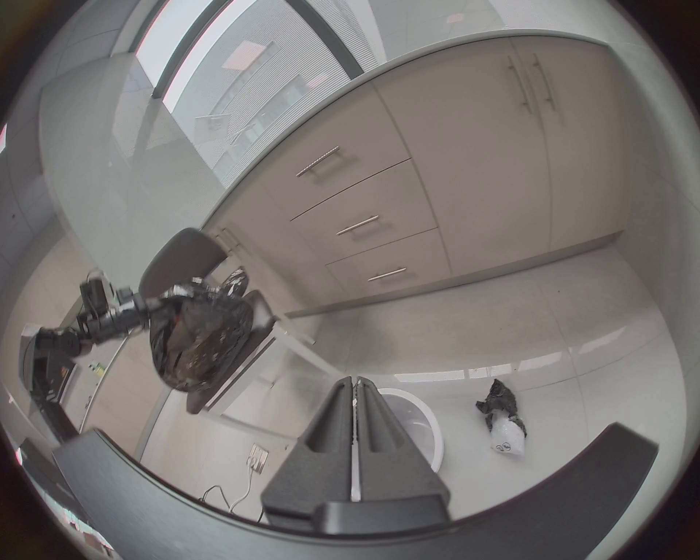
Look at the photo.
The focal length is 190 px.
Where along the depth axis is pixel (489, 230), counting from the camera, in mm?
493mm.
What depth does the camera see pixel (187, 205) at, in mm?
936mm.
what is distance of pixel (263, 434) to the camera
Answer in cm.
49.2cm.
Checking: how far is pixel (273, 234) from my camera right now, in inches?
27.8in.
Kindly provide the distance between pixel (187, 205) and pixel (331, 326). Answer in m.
1.202m.
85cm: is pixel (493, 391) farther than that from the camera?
No.
